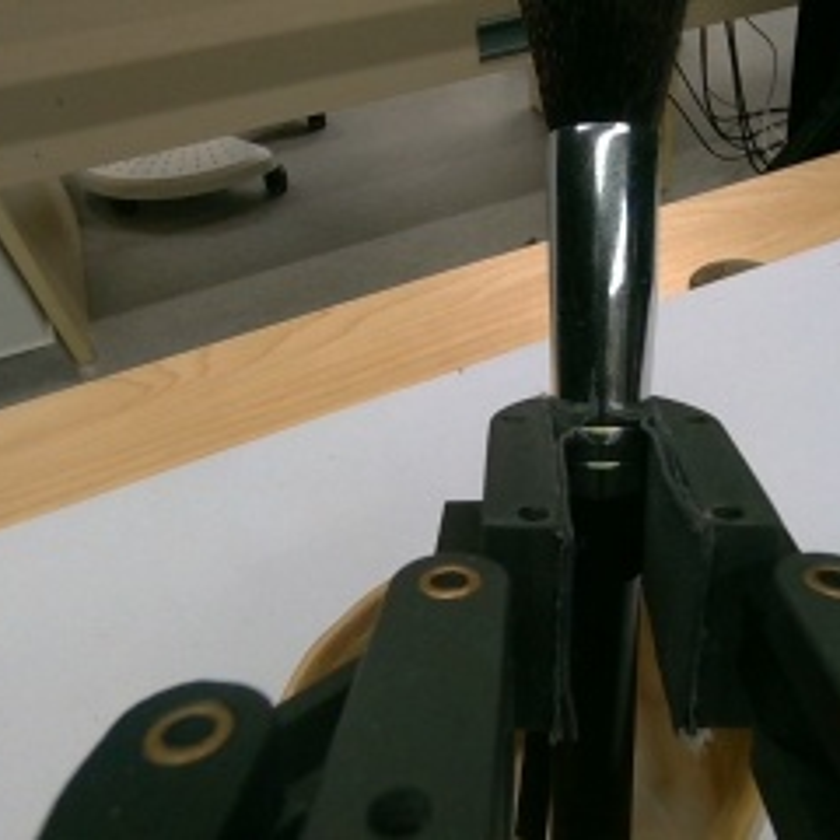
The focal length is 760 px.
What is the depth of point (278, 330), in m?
0.352
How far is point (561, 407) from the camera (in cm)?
8.8
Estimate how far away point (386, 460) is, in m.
0.260
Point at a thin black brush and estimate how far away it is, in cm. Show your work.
Pixel: (600, 40)
Edges: (537, 64), (670, 64)
Size in the image = 670 - 537 = 133 px
Physical size ≈ 1.5 cm
Depth = focal length * physical size / size in the image = 760 * 1.5 / 133 = 8.6 cm
